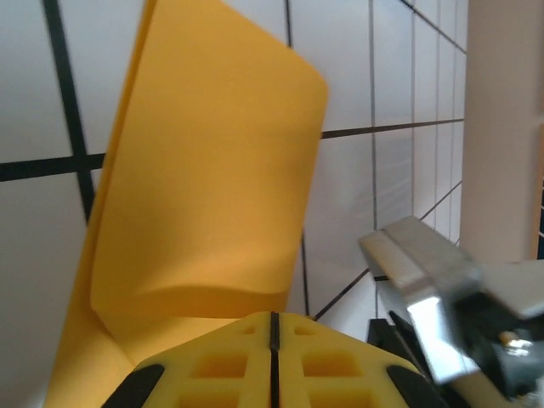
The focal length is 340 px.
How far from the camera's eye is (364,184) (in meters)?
0.232

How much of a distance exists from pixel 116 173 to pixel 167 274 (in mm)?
35

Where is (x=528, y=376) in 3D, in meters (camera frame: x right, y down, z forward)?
(0.069, 0.045, 0.089)

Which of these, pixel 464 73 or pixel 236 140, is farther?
pixel 464 73

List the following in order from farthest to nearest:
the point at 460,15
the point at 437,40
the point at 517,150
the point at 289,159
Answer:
the point at 517,150
the point at 460,15
the point at 437,40
the point at 289,159

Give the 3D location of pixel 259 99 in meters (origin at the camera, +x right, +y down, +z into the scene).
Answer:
(-0.004, -0.043, 0.135)

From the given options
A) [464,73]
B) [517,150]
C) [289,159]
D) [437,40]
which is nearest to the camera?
[289,159]

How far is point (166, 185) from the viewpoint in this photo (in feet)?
0.345

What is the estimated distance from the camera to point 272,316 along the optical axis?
3.40 inches

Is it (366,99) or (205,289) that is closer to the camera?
(205,289)

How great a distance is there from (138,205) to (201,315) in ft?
0.157

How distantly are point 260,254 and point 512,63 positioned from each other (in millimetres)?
617

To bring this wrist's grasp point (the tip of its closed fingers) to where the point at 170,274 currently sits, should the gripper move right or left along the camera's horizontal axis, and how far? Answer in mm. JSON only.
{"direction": "left", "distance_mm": 33}

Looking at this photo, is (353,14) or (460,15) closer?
(353,14)

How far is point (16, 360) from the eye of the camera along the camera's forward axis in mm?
78

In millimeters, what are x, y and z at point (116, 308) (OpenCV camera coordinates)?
(-44, 29, 95)

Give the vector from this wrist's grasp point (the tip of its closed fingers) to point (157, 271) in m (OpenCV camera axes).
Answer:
(-0.036, -0.014, 0.010)

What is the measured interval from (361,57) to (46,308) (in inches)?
8.41

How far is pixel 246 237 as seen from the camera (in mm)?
135

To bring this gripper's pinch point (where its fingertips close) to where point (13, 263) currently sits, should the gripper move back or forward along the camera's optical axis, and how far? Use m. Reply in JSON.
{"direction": "back", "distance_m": 0.018}

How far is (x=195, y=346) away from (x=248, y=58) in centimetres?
10.4

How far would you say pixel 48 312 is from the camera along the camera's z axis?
8.2cm

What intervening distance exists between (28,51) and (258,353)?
0.084 meters

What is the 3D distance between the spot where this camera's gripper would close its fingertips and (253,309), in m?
0.052

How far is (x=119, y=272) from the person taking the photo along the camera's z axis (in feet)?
0.312

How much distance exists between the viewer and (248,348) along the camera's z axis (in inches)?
2.79

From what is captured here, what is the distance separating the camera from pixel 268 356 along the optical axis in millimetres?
67
